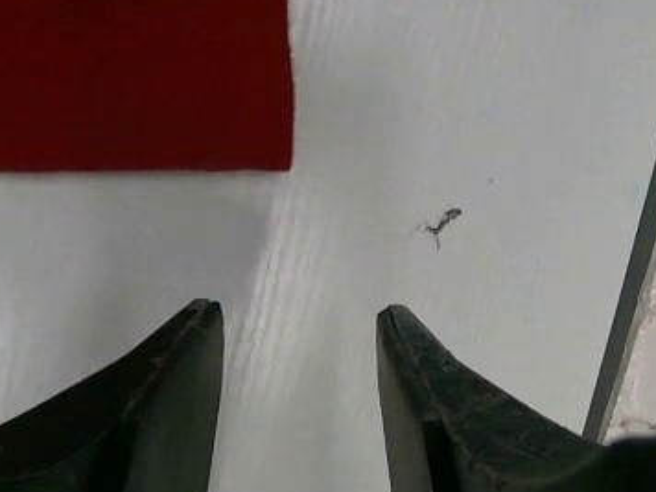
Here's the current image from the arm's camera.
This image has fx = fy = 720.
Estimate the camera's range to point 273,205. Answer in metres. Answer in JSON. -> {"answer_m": 0.19}
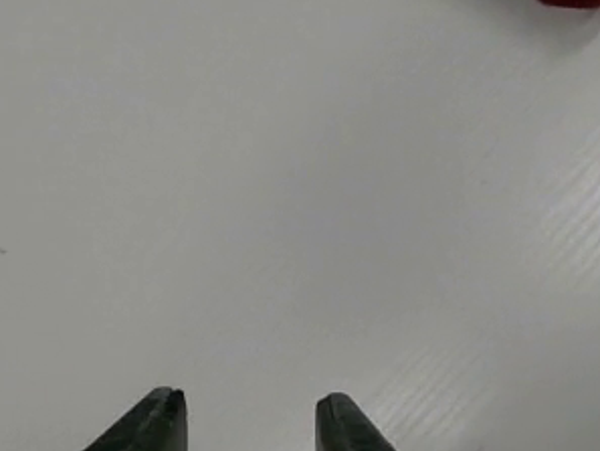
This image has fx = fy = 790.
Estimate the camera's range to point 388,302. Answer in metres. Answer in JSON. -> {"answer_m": 0.31}
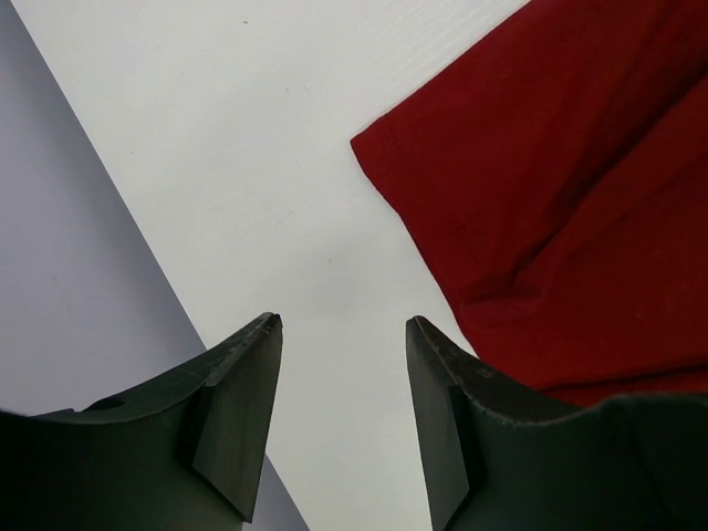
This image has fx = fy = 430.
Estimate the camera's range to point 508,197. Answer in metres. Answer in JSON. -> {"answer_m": 0.20}
